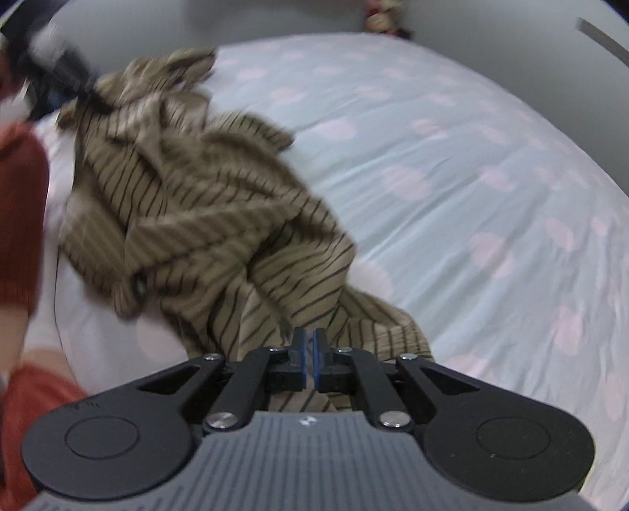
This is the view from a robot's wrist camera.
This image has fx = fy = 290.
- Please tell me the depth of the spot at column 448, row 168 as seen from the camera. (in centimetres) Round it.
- 38 cm from the camera.
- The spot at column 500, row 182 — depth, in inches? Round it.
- Roughly 15 in.
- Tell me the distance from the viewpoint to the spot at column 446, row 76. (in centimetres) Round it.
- 67 cm from the camera.
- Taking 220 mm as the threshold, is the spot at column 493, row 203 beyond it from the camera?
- yes
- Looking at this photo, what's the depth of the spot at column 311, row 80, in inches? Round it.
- It's 21 in away.
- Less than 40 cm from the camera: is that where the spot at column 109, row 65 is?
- no
